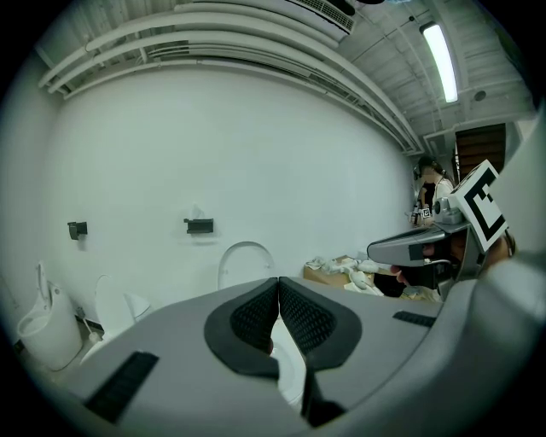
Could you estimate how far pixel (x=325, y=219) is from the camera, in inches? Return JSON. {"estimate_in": 44.9}
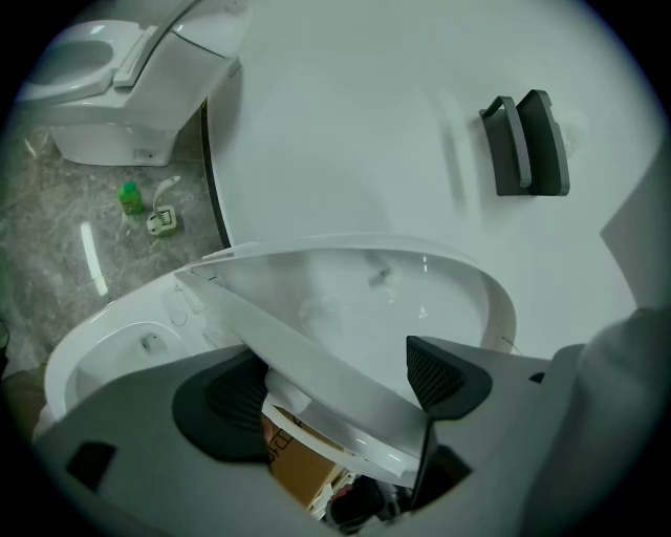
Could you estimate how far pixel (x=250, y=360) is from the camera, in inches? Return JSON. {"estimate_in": 2.8}
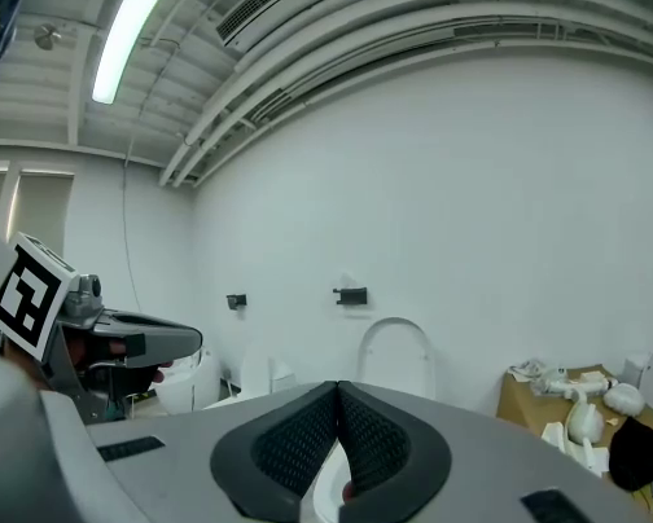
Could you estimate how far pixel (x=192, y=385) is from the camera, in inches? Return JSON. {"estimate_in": 54.4}
